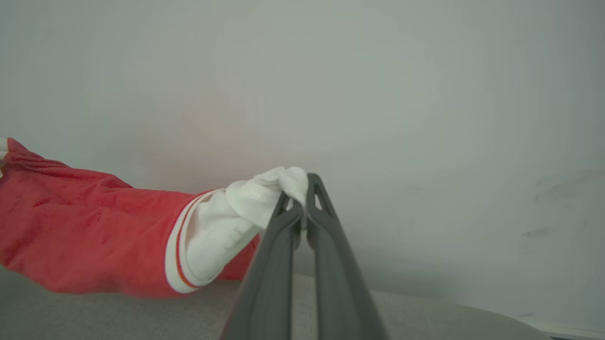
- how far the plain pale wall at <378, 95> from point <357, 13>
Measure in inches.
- roughly 3.6 inches
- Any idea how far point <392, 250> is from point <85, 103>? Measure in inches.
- roughly 22.7 inches
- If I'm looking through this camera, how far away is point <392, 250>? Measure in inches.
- roughly 17.3 inches
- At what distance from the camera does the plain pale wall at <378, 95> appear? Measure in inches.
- roughly 11.1 inches
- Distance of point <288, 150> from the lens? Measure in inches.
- roughly 13.5 inches
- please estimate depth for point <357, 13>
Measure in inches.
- roughly 9.3 inches
